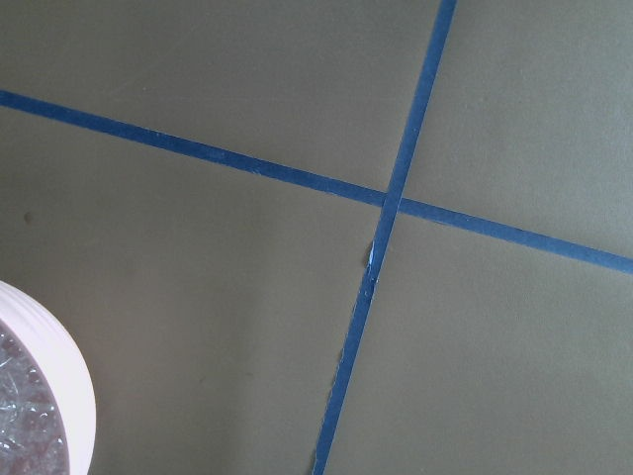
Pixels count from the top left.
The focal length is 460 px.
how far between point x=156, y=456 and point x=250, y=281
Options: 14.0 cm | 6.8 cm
14.0 cm
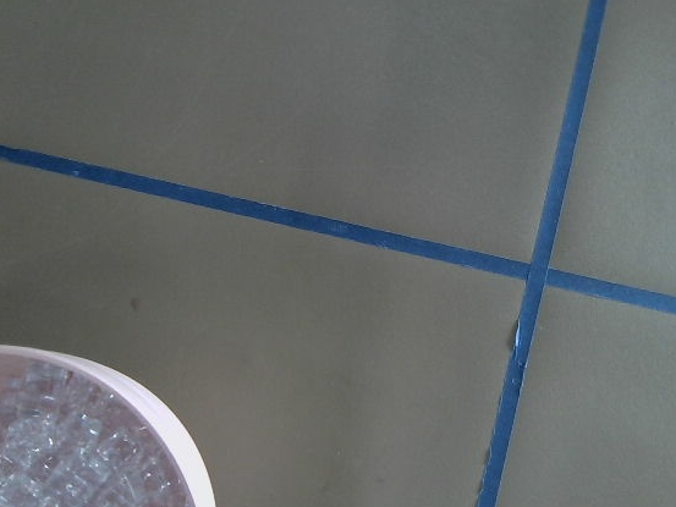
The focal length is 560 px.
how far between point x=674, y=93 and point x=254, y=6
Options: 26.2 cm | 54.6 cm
26.2 cm
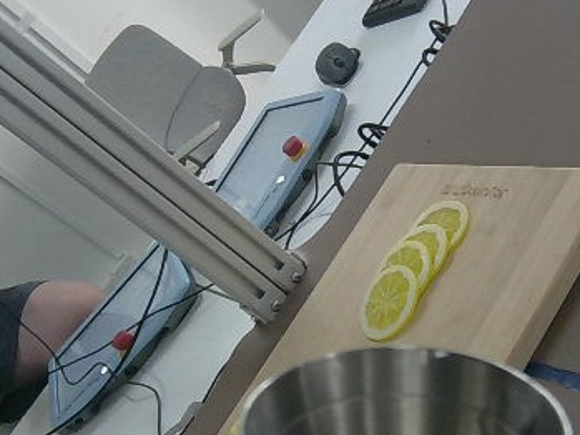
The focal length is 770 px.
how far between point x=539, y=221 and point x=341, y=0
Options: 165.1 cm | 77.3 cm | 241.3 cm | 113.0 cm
113.0 cm
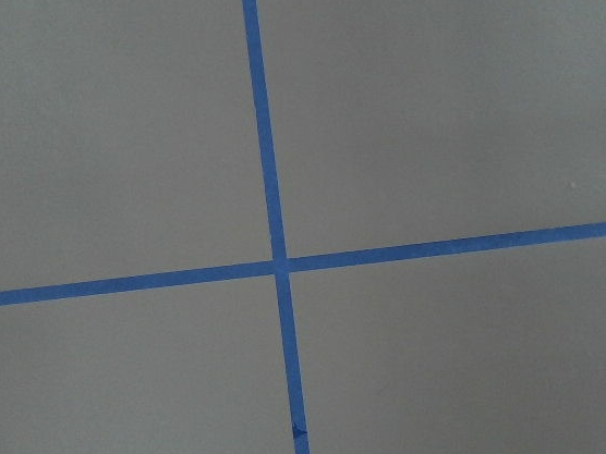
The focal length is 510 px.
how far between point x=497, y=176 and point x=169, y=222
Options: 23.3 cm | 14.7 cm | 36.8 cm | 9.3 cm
23.3 cm
